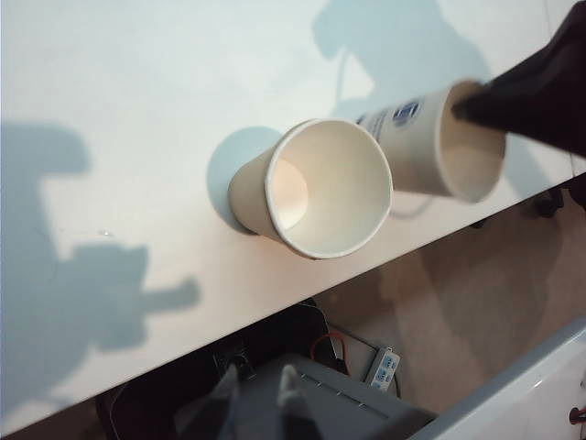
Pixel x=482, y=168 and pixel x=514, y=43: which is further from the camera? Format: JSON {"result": "pixel x=514, y=43"}
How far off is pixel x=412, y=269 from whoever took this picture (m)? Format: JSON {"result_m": 1.474}
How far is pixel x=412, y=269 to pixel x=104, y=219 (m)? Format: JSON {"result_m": 1.332}
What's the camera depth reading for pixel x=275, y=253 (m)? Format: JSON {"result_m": 0.309}
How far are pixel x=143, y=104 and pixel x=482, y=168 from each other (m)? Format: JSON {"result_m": 0.213}
